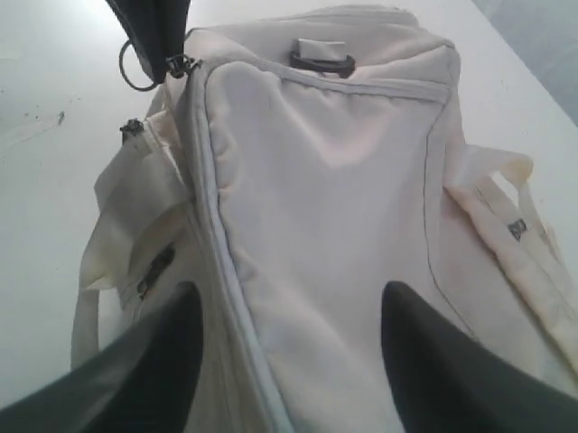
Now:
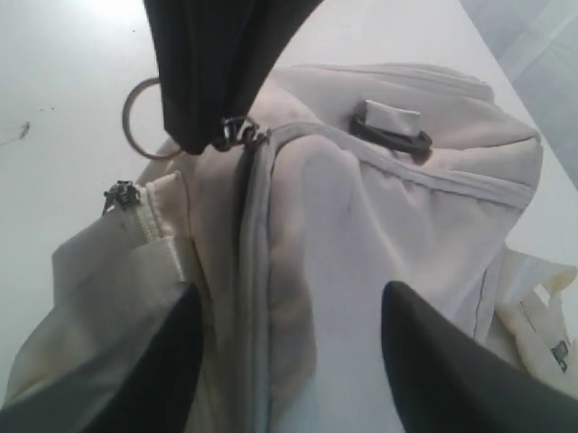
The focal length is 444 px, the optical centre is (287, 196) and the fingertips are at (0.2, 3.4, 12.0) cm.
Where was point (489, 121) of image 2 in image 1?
[405, 39]
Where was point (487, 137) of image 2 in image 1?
[403, 51]
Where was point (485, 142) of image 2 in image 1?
[402, 55]
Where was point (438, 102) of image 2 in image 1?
[361, 29]
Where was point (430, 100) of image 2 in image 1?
[354, 31]
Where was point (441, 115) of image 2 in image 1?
[365, 41]
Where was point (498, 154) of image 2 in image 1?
[409, 62]
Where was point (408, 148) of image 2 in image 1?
[335, 69]
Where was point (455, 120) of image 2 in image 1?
[378, 43]
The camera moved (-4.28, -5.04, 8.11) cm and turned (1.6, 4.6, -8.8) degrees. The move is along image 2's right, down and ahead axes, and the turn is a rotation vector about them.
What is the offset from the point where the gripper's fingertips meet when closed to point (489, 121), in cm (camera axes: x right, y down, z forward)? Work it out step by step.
Match in image 1: (405, 39)
Lens distortion: small
With the camera's turn undone = (405, 39) rotated by (-1.6, -4.6, 8.8) degrees = (388, 72)
Disparity in x = 388 − 489 = -101 px
Pixels from centre = 388 − 287 = 101 px
Depth = (focal length × move right − pixels from centre × move ahead) / disparity = (444 × (-4.28) − 101 × 8.11) / (-101) = (-1900.32 − 819.11) / (-101) = -2719.43 / (-101) = 26.9 cm
Right of the camera = (x − centre x) × depth / focal length = (489 − 287) × 26.9 / 444 = 12.2 cm
Down from the camera = (y − centre y) × depth / focal length = (121 − 196) × 26.9 / 444 = -4.5 cm
Offset = (right, down, depth) − fingertips = (12.2, -4.5, 26.9) − (0.2, 3.4, 12.0) = (12.0, -7.9, 14.9) cm
Would the fingertips close on that exact spot? no
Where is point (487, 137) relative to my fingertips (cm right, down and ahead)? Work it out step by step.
Match in image 1: (403, 51)
Lens distortion: small
With the camera's turn undone = (403, 51) rotated by (-1.6, -4.6, 8.8) degrees = (384, 83)
Disparity in x = 384 − 487 = -103 px
Pixels from centre = 384 − 287 = 97 px
Depth = (focal length × move right − pixels from centre × move ahead) / disparity = (444 × (-4.28) − 97 × 8.11) / (-103) = (-1900.32 − 786.67) / (-103) = -2686.99 / (-103) = 26.1 cm
Right of the camera ≈ 11.6 cm
Down from the camera ≈ -3.4 cm
Offset = (right, down, depth) − fingertips = (11.6, -3.4, 26.1) − (0.2, 3.4, 12.0) = (11.4, -6.8, 14.1) cm
Would the fingertips close on that exact spot? no
